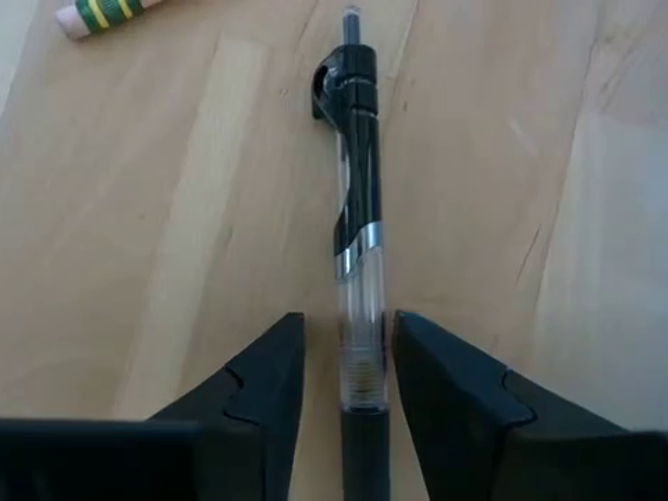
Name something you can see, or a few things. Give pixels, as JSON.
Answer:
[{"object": "black-and-clear click pen", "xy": [356, 251]}]

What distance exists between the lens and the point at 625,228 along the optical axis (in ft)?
0.328

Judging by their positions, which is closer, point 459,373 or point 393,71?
point 459,373

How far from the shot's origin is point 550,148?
0.324ft

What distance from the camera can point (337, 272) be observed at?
89mm

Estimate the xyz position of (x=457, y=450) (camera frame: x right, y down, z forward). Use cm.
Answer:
(1.8, 2.9, 6.6)

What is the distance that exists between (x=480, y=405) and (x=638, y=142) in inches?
2.95

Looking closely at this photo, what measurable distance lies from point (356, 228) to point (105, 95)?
5.8 centimetres

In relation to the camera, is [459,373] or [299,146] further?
[299,146]

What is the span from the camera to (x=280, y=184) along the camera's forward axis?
0.300 feet

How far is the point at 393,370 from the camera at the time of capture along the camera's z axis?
9.3cm

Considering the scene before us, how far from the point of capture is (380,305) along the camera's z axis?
0.287 feet

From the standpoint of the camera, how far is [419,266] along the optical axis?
0.094 m

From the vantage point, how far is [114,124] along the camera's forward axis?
0.088 m

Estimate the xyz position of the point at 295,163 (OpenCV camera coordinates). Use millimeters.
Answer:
(-8, -18, 92)

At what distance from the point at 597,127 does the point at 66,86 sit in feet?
0.364

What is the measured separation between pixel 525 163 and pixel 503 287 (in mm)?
26
